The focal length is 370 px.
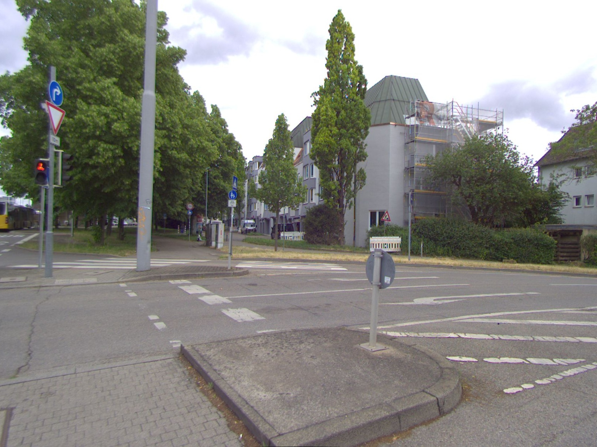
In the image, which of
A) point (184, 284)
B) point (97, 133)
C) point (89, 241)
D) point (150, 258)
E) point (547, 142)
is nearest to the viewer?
point (184, 284)

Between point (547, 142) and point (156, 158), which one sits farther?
point (547, 142)

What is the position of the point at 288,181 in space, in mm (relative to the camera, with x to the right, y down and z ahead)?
(-531, -2227, 20080)

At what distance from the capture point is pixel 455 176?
2706 centimetres

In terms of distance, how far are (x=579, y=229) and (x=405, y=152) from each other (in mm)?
13302

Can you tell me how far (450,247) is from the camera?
2406cm

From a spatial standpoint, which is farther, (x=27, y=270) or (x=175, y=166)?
(x=175, y=166)

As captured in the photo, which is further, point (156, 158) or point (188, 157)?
point (188, 157)

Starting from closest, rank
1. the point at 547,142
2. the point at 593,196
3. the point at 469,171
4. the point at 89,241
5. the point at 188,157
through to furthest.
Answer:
the point at 89,241
the point at 188,157
the point at 469,171
the point at 547,142
the point at 593,196

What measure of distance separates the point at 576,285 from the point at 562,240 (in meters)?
18.9

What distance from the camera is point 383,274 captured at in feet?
13.2

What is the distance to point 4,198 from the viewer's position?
123 ft

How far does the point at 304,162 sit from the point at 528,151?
2331 cm

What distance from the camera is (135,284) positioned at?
7.66 m

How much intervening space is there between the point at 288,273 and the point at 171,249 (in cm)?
808

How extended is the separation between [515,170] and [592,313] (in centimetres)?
1898

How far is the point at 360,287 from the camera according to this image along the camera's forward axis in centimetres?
837

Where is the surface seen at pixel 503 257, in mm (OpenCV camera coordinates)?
(10903, 1729, 19446)

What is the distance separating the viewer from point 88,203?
17.5 m

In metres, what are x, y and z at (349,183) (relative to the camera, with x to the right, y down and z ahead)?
(3.59, -2.71, 26.03)

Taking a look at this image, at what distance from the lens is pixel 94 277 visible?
8533 millimetres

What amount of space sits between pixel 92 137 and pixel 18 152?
568 cm

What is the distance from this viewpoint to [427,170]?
26.9 meters
